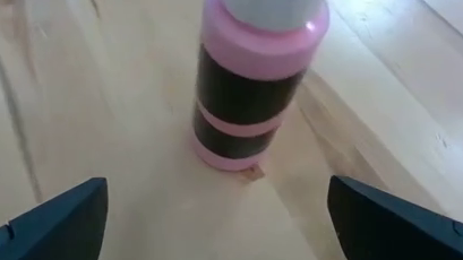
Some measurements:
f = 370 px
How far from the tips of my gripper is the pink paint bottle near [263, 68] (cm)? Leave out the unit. 3.9
